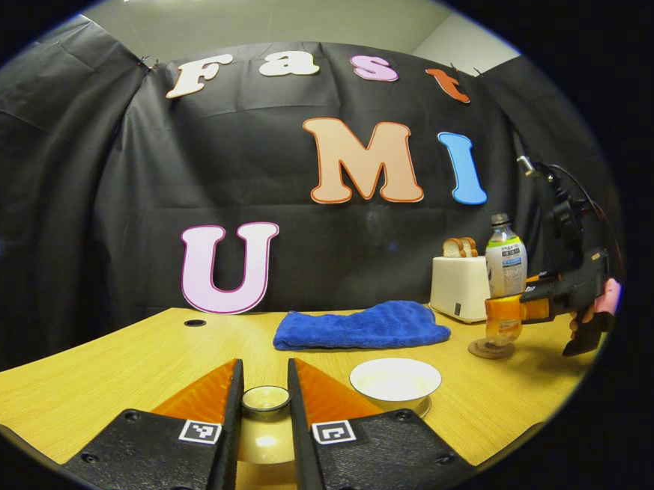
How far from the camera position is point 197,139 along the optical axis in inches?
25.45

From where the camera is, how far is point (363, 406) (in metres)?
0.086

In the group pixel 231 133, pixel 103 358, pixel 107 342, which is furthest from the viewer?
pixel 231 133

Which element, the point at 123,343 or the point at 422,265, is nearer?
the point at 123,343

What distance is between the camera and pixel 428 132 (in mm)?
773

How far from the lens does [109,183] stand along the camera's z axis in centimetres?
46.6

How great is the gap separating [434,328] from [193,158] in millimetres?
838

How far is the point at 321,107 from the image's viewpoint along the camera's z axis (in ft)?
2.360

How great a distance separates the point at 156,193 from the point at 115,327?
494mm

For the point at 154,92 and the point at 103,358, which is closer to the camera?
the point at 103,358

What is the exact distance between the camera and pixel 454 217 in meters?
0.749

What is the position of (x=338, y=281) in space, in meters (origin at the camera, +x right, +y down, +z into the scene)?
(0.038, 0.121, 0.699)

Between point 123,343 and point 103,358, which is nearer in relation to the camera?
point 103,358

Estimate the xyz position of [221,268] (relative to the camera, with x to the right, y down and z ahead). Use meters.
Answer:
(-0.305, 0.080, 0.646)

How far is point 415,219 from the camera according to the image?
2.413 feet

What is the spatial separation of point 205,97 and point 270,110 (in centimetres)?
27.8

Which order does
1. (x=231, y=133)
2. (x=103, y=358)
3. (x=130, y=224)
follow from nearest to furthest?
(x=103, y=358) < (x=130, y=224) < (x=231, y=133)

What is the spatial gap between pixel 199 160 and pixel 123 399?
747 mm

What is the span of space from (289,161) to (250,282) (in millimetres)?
426

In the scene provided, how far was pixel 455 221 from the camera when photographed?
0.748 metres

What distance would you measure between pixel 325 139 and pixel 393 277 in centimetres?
52.5

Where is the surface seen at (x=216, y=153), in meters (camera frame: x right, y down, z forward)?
(-0.332, -0.339, 0.657)

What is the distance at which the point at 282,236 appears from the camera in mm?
677
